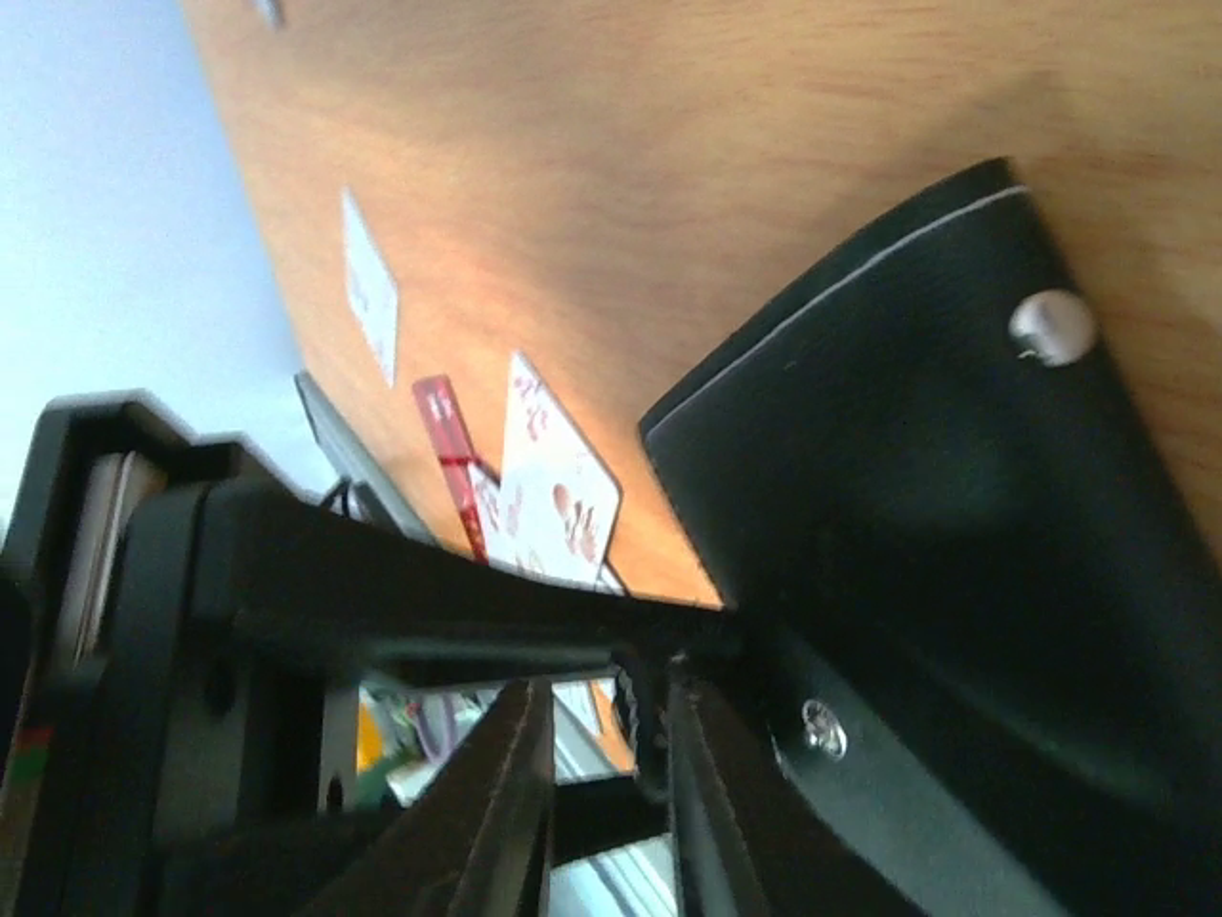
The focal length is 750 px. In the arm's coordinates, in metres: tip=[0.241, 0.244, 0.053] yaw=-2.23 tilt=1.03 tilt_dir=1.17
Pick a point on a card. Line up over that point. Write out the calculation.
Card: at (558, 491)
Where the gripper would land: (787, 622)
Gap right in the picture ≈ -0.097 m
Gap up in the picture ≈ -0.055 m, after correcting for the viewing angle (in raw pixels, the point is above the landing spot)
Picture right, in the arm's axes = (cos(yaw), sin(yaw)) = (cos(-2.23), sin(-2.23)) = (-0.612, -0.790)
Picture up, in the arm's axes = (-sin(yaw), cos(yaw)) = (0.790, -0.612)
Move = gap right × picture right + gap up × picture up = -0.097 × (-0.612, -0.790) + (-0.055) × (0.790, -0.612) = (0.016, 0.110) m
Target = tip + move = (0.241, 0.244) + (0.016, 0.110) = (0.257, 0.354) m
Length of the move = √(0.016² + 0.110²) = 0.111 m
Lined up before the move (within 0.02 m)? 0.111 ≥ 0.02, so no
